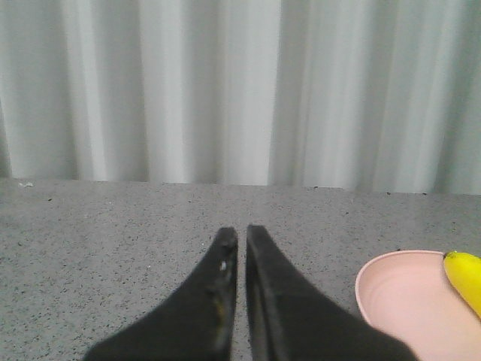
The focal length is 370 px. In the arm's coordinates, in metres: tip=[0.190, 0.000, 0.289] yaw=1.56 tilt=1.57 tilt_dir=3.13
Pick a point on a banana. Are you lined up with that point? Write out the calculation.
Banana: pixel (467, 278)
Going straight down, the gripper lands: below the picture
Error right in the picture: about 0.242 m
Error up in the picture: about 0.210 m
Picture right, in the arm's axes = (cos(yaw), sin(yaw)) = (cos(1.56), sin(1.56)) = (0.011, 1.000)
Picture up, in the arm's axes = (-sin(yaw), cos(yaw)) = (-1.000, 0.011)
Move = error right * picture right + error up * picture up = 0.242 * (0.011, 1.000) + 0.210 * (-1.000, 0.011) = (-0.207, 0.244) m
Goal = tip + move = (0.190, 0.000) + (-0.207, 0.244) = (-0.017, 0.244) m
Length of the move = sqrt((-0.207)^2 + 0.244^2) = 0.320 m
Lined up (within 0.02 m)? 0.320 >= 0.02, so no
